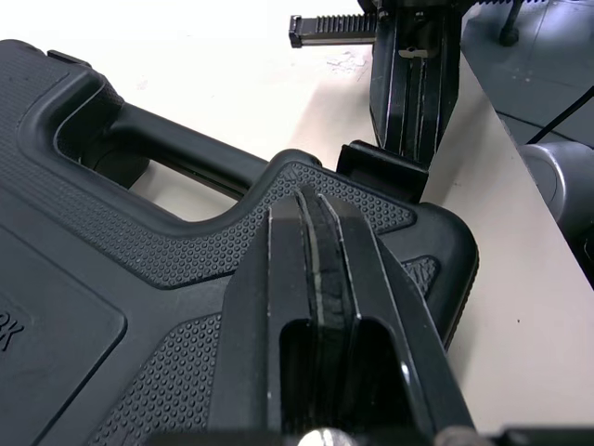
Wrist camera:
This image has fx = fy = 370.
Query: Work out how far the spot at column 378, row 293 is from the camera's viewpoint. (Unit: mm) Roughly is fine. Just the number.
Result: 61
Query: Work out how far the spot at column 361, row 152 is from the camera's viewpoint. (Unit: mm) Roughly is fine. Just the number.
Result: 124
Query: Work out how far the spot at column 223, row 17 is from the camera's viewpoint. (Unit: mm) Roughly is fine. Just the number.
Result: 279
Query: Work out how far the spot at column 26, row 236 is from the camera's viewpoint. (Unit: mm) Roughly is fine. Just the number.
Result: 110
